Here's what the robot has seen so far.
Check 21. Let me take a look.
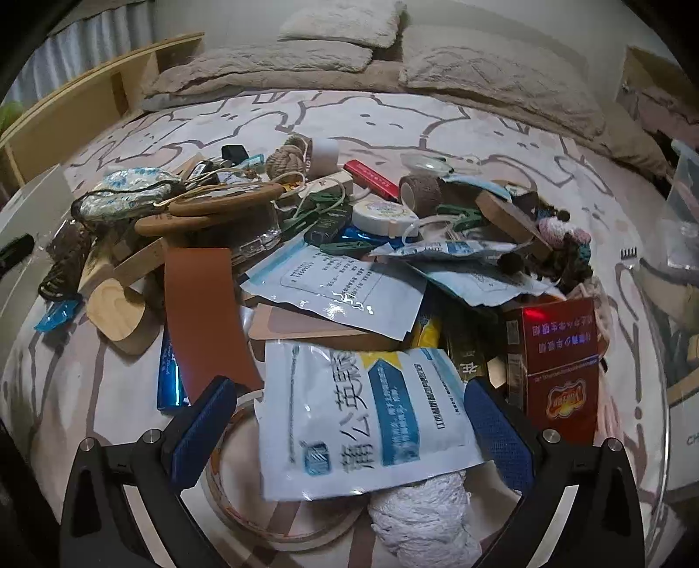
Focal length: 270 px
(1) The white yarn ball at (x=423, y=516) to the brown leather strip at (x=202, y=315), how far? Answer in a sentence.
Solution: distance from the white yarn ball at (x=423, y=516) to the brown leather strip at (x=202, y=315) is roughly 5.9 in
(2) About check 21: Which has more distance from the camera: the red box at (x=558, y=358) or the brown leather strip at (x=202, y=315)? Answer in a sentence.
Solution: Between the red box at (x=558, y=358) and the brown leather strip at (x=202, y=315), the one that lies farther from the camera is the brown leather strip.
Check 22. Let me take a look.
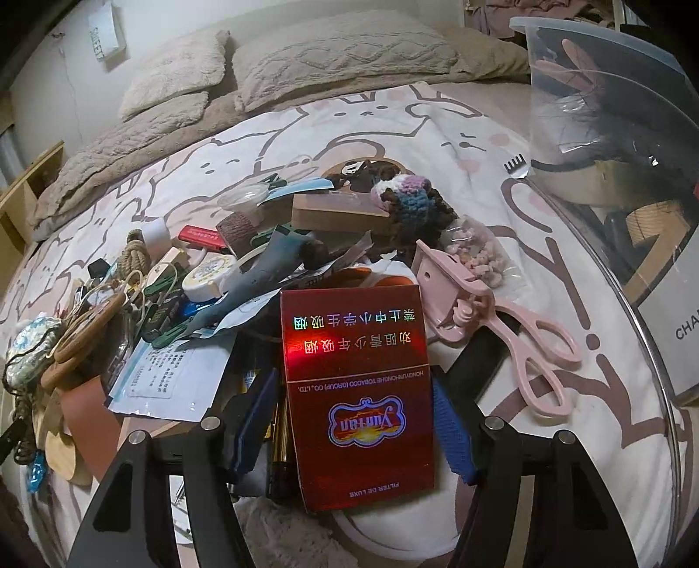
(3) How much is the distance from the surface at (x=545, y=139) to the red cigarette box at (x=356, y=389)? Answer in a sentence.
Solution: As the crow flies, the surface at (x=545, y=139) to the red cigarette box at (x=356, y=389) is 12.1 in.
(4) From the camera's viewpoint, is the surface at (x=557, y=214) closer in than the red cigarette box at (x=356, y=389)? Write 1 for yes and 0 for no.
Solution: 0
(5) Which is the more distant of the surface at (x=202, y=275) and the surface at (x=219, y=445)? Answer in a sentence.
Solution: Of the surface at (x=202, y=275) and the surface at (x=219, y=445), the one farther from the camera is the surface at (x=202, y=275).
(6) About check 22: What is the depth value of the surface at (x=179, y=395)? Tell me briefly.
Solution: The depth of the surface at (x=179, y=395) is 4.3 in.
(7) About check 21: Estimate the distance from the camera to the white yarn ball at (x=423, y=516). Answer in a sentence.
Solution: From the lens, the white yarn ball at (x=423, y=516) is about 2.9 in away.
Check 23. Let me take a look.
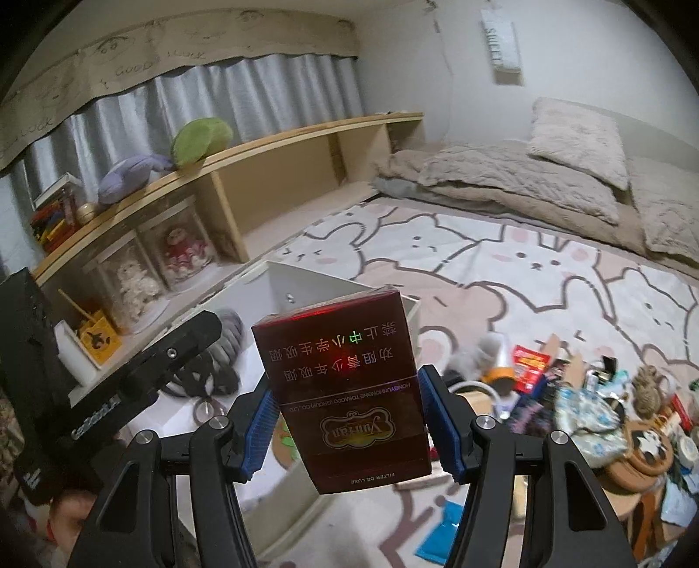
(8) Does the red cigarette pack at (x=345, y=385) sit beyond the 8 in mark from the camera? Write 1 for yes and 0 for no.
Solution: 0
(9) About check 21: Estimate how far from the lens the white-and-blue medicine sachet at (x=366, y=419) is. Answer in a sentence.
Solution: The estimated depth of the white-and-blue medicine sachet at (x=366, y=419) from the camera is 3.5 in.
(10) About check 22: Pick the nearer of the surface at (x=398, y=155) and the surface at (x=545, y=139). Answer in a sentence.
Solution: Between the surface at (x=398, y=155) and the surface at (x=545, y=139), the lens is nearest to the surface at (x=545, y=139).
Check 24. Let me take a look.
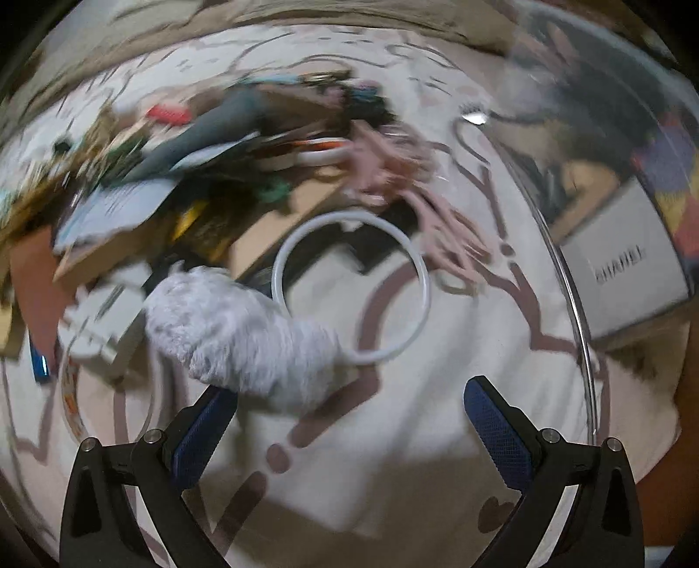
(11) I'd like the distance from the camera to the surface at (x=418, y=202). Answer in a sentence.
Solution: The estimated depth of the surface at (x=418, y=202) from the camera is 6.0 in.
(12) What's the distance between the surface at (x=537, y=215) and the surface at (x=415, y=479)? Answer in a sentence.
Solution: The straight-line distance between the surface at (x=537, y=215) and the surface at (x=415, y=479) is 9.3 in.
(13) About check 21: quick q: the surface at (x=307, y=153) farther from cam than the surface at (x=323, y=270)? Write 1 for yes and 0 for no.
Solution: 1
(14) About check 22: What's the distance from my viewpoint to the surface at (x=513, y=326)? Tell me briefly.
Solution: The depth of the surface at (x=513, y=326) is 5.5 in.
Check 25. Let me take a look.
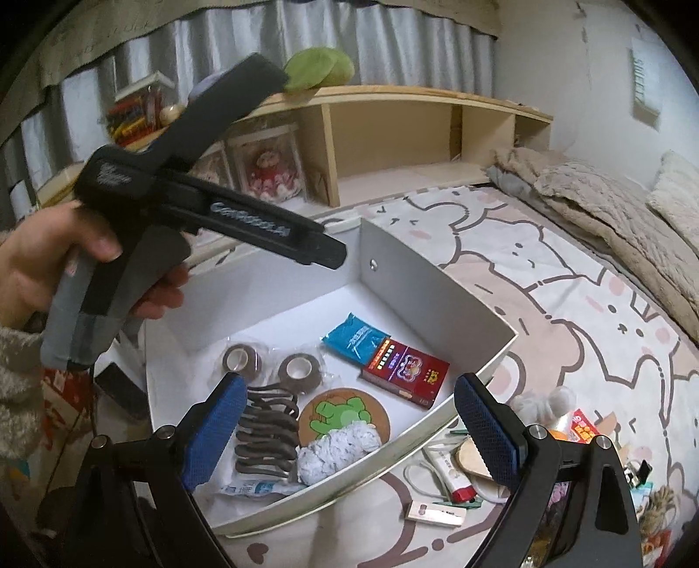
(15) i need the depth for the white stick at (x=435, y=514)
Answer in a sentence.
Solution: Along the camera's viewing axis, the white stick at (x=435, y=514) is 7.2 in out.
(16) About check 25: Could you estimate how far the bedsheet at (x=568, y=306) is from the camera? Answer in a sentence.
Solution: From the lens, the bedsheet at (x=568, y=306) is about 15.1 in away.
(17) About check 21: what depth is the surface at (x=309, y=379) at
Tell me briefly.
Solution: The scene depth at the surface at (x=309, y=379) is 4.0 in.
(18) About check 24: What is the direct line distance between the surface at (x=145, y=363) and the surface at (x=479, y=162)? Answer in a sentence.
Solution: The distance from the surface at (x=145, y=363) to the surface at (x=479, y=162) is 12.1 in.
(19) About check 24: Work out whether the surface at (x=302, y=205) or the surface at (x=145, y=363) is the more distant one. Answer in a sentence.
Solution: Of the surface at (x=302, y=205) and the surface at (x=145, y=363), the more remote from the camera is the surface at (x=302, y=205).
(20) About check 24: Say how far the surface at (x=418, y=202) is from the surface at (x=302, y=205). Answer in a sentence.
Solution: The distance from the surface at (x=418, y=202) to the surface at (x=302, y=205) is 2.7 in.
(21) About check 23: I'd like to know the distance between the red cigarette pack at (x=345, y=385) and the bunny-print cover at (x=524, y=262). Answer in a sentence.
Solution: The distance from the red cigarette pack at (x=345, y=385) to the bunny-print cover at (x=524, y=262) is 22.4 in.
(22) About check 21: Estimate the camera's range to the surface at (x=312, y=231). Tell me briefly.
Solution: The depth of the surface at (x=312, y=231) is 7.2 in.
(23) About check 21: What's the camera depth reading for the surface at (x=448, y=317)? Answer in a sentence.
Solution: As far as I can tell, the surface at (x=448, y=317) is 6.1 in from the camera.
